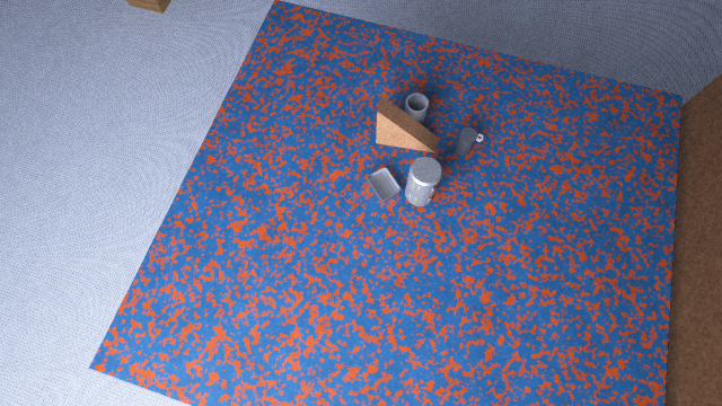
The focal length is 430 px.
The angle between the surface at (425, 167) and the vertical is 90°.
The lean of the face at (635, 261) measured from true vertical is 90°.
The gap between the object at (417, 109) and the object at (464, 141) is 0.090 metres.
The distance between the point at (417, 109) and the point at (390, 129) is 0.121 metres.
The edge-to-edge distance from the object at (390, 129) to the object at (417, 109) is 0.008 metres.
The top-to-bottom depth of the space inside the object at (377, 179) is 0.013 metres.
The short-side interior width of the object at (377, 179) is 0.049 metres.
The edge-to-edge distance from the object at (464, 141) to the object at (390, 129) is 0.042 metres.
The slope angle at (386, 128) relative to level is 90°.
